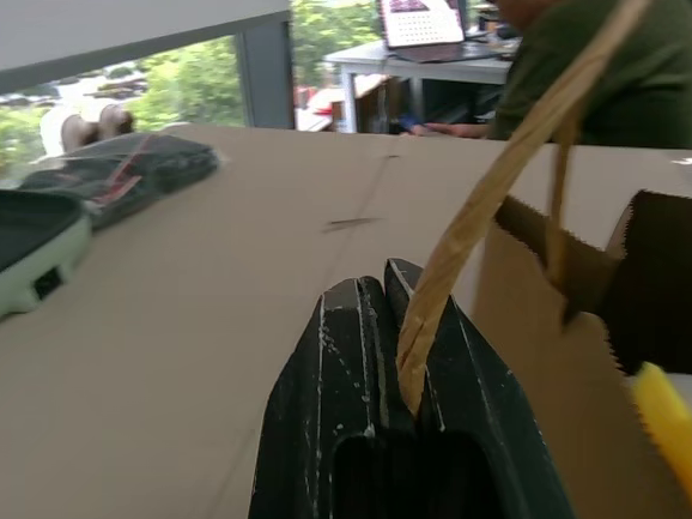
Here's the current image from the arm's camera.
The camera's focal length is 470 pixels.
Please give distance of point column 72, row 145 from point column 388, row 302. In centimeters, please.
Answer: 104.2 centimeters
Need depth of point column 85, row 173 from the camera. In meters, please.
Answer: 0.479 meters
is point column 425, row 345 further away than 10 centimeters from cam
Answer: no
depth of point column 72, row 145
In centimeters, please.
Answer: 92.8 centimeters
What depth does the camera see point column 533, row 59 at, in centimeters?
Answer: 83.9 centimeters
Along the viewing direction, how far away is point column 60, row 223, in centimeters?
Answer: 39.4 centimeters
